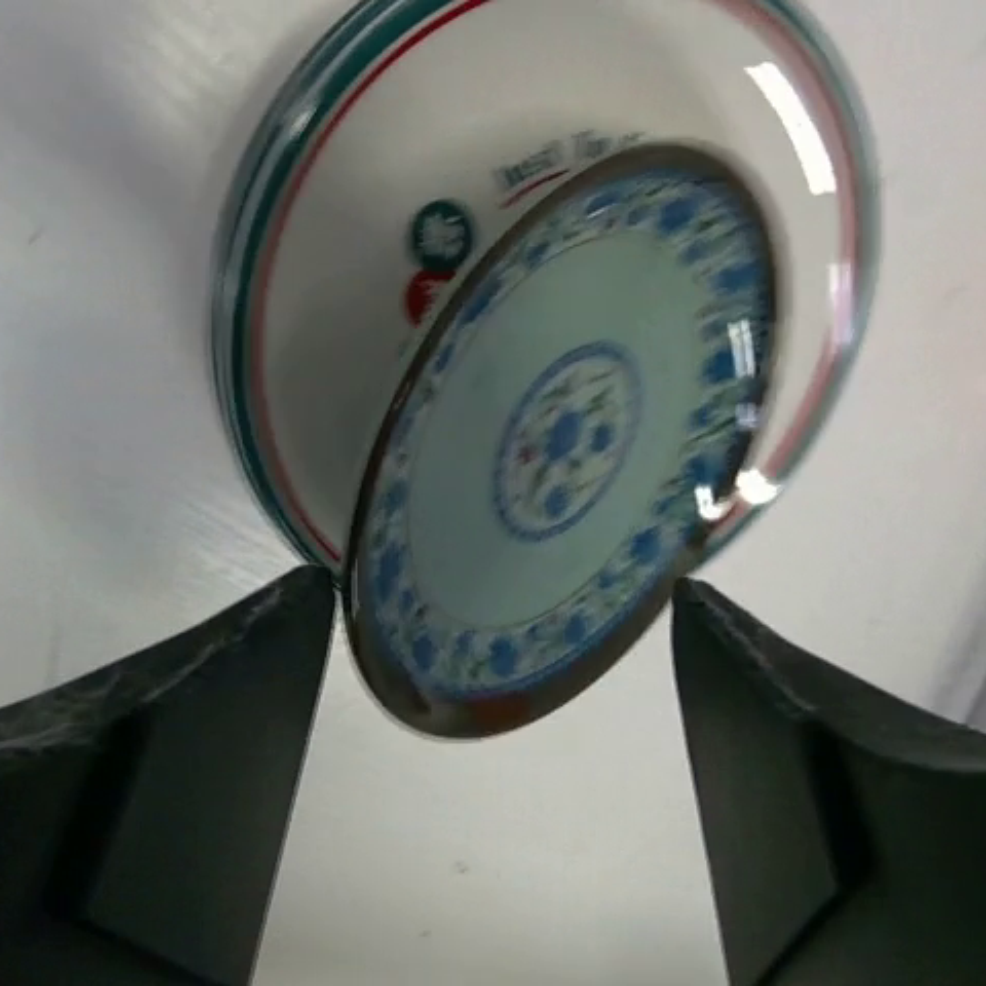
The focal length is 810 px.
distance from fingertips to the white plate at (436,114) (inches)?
4.0 in
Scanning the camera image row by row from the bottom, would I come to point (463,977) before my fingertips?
yes
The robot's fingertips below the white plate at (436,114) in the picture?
yes
